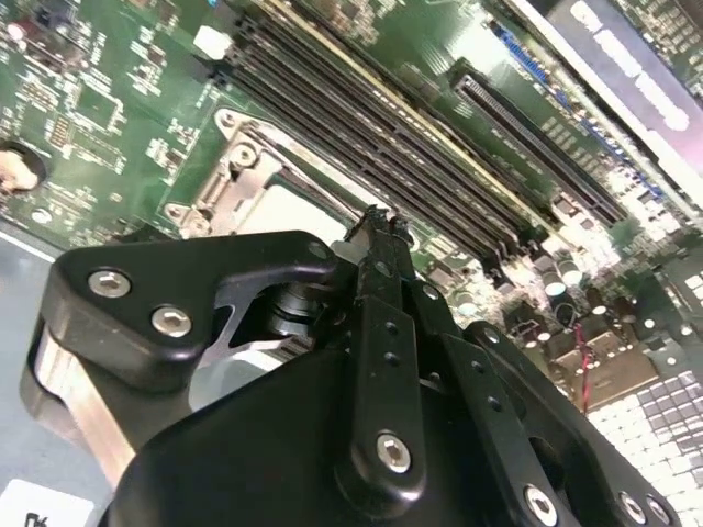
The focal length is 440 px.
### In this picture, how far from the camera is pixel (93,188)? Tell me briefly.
Its depth is about 19.8 centimeters.

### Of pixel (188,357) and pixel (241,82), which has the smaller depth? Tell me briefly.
Pixel (188,357) is in front.

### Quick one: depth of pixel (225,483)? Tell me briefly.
5.5 centimeters.

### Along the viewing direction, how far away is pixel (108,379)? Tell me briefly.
Roughly 6.8 centimeters.

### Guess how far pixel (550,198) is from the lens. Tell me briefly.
About 18.0 centimeters.

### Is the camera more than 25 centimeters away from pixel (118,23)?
No.

